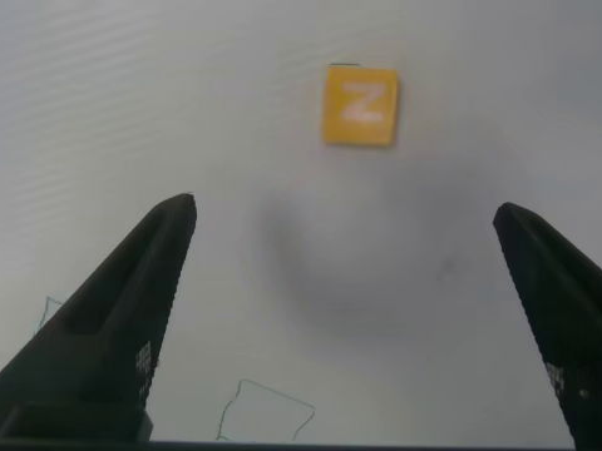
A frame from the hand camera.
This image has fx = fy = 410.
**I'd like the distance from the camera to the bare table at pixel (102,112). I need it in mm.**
179 millimeters

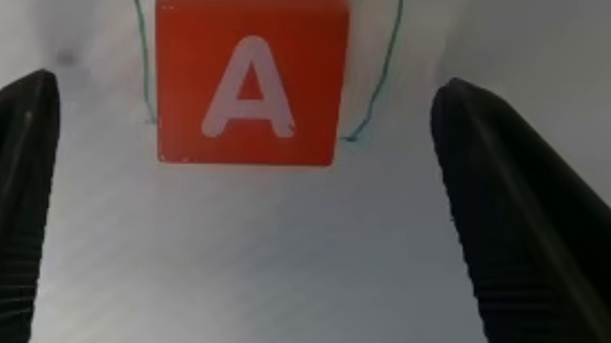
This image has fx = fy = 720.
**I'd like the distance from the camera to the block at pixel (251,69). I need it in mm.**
112 millimeters

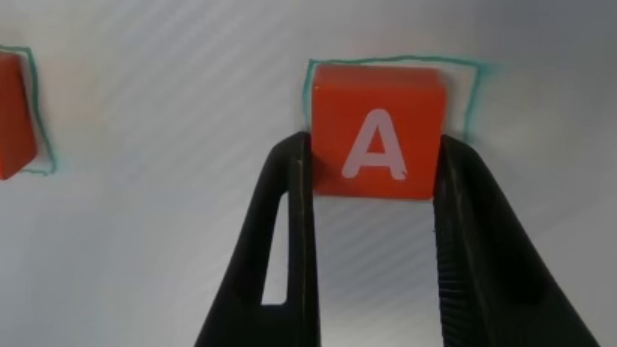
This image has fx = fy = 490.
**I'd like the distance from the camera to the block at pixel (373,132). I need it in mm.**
111 millimeters

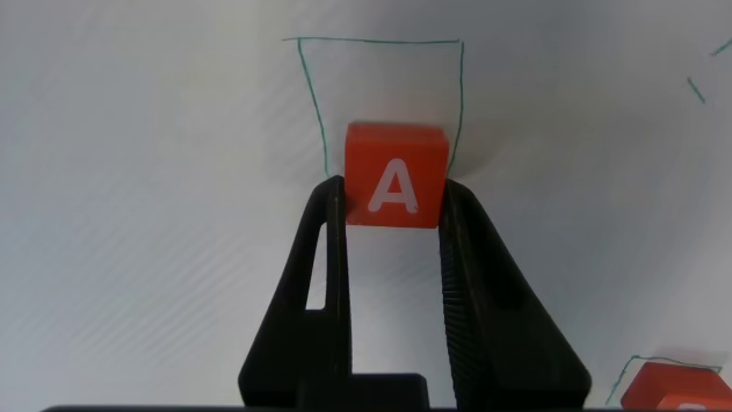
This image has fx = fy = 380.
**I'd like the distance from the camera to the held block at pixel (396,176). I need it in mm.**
109 millimeters

